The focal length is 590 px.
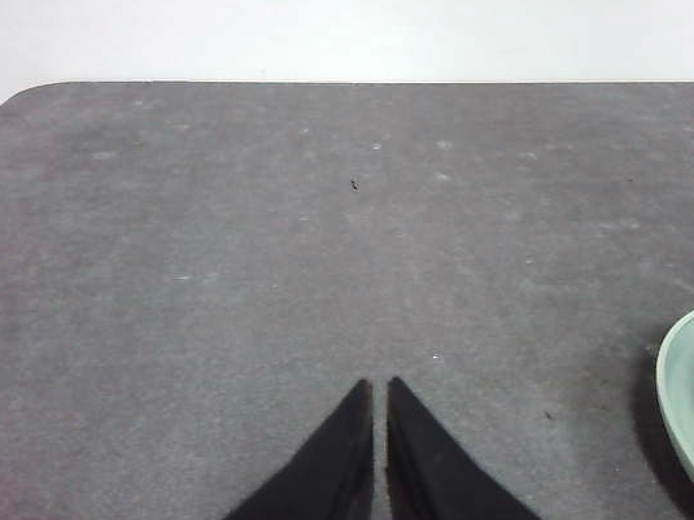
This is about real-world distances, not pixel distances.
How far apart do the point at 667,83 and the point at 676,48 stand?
4.3 cm

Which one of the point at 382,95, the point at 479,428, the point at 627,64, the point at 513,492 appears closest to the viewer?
the point at 513,492

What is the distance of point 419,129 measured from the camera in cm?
58.8

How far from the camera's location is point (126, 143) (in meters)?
0.544

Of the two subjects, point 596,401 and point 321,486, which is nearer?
point 321,486

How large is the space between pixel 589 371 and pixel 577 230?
0.503 ft

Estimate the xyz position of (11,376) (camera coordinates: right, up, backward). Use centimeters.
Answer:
(-16.3, -5.7, -29.8)

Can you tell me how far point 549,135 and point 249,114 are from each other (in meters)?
0.305

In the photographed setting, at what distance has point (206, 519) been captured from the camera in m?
0.233

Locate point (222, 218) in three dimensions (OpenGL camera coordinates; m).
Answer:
(-0.090, 0.030, -0.431)

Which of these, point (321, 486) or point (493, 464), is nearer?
point (321, 486)

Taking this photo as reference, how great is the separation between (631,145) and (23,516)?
55.4 cm

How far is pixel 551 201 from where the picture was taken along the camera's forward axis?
18.08 inches

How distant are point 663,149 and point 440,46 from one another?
0.283 m

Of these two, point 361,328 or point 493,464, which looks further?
point 361,328

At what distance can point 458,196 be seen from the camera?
1.523ft

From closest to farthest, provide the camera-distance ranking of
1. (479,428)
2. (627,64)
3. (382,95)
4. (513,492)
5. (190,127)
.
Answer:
1. (513,492)
2. (479,428)
3. (190,127)
4. (382,95)
5. (627,64)

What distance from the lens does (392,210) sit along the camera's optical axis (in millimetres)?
444

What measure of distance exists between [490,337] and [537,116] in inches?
15.17

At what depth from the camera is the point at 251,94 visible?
67.0 centimetres

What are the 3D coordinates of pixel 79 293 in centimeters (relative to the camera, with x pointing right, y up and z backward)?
(-15.5, -2.0, -35.4)

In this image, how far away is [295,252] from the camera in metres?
0.393

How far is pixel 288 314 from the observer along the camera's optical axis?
1.109 ft
